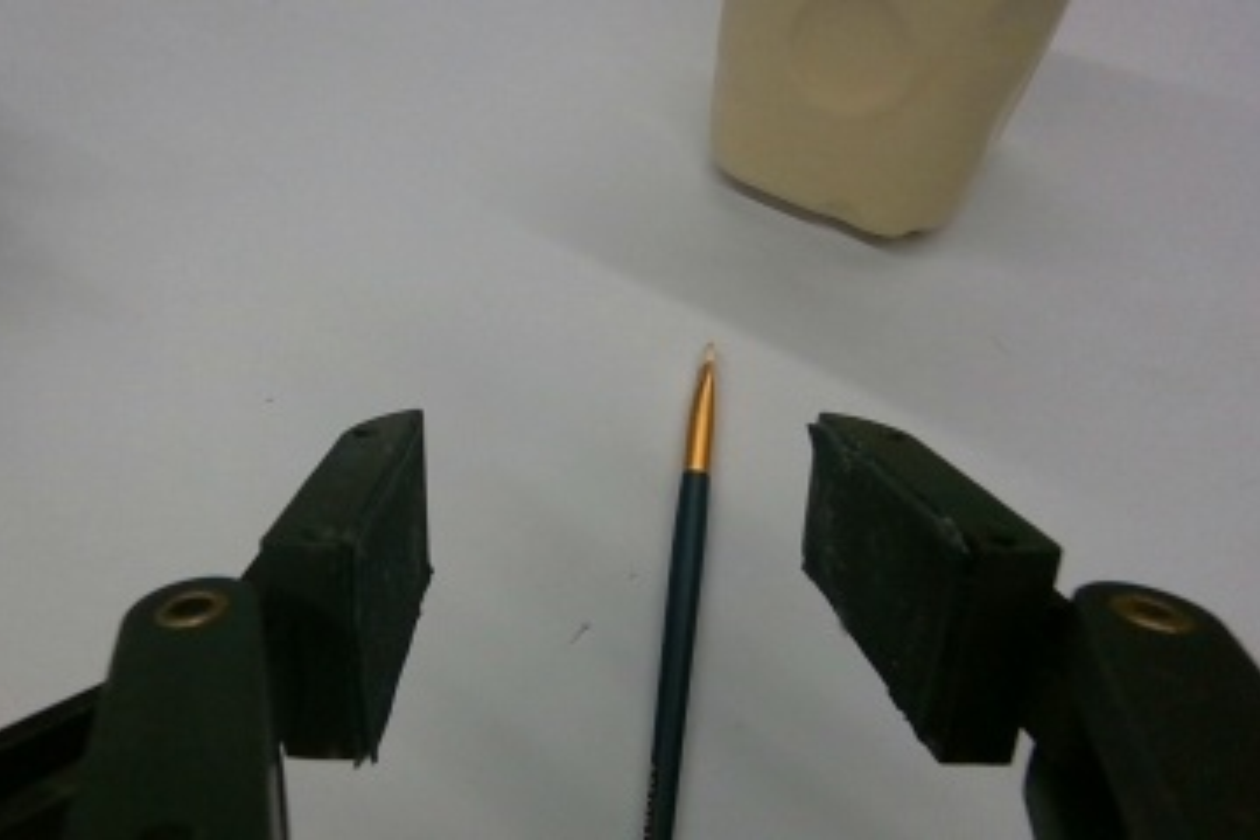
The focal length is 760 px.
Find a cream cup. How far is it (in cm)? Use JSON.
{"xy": [880, 106], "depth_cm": 20.0}
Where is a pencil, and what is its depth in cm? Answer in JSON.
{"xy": [680, 593], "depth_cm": 18.3}
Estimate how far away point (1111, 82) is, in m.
0.27
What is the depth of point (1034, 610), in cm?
6.9
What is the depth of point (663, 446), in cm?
20.8
